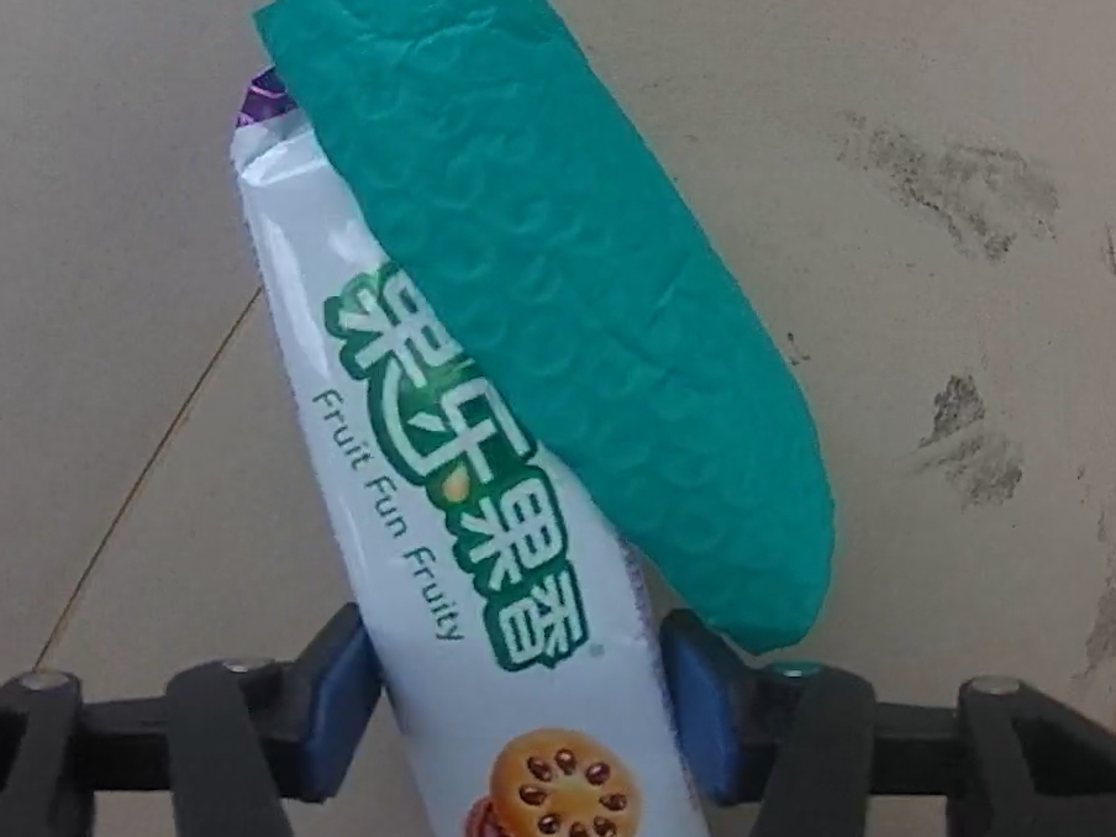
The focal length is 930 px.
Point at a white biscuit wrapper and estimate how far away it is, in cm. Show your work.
Position in the image: (470, 558)
Edge pixels: (338, 543), (565, 467)
Span in pixels = √((565 - 338)² + (543 - 467)²) = 239 px
Actual span ≈ 3.3 cm
Depth = focal length · actual span / span in pixels = 930 · 3.3 / 239 = 12.8 cm
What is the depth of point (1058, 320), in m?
0.247
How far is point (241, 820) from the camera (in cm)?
6.7
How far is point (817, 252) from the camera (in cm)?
22.5
